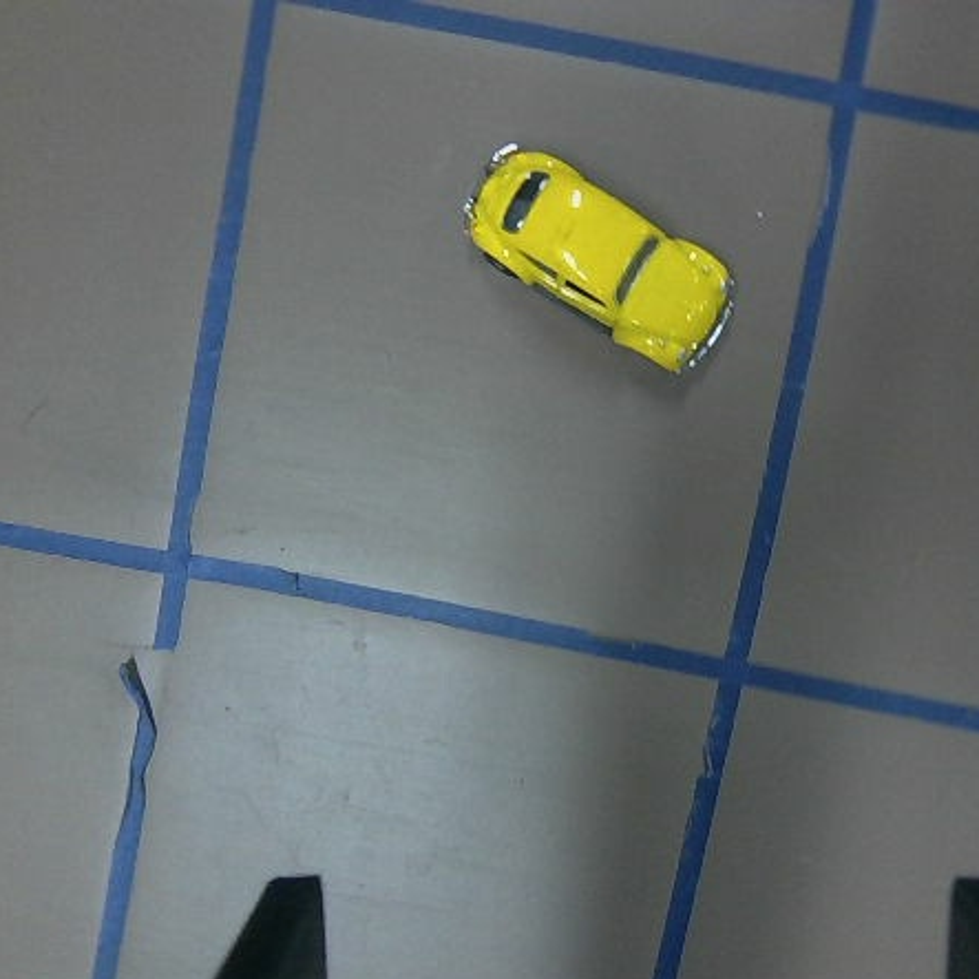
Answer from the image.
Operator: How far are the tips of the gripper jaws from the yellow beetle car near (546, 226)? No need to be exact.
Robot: That's about 0.30 metres.
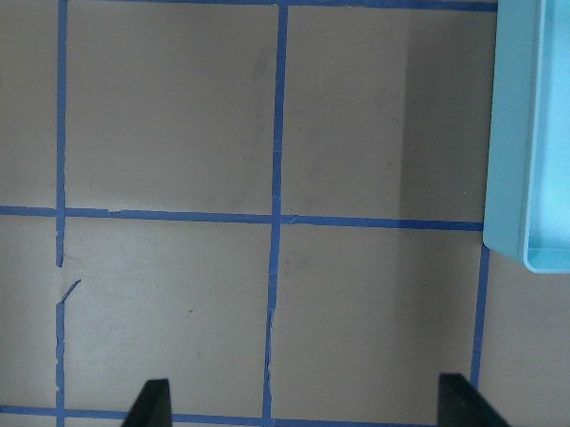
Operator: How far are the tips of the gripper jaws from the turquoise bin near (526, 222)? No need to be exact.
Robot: That's about 0.33 metres.
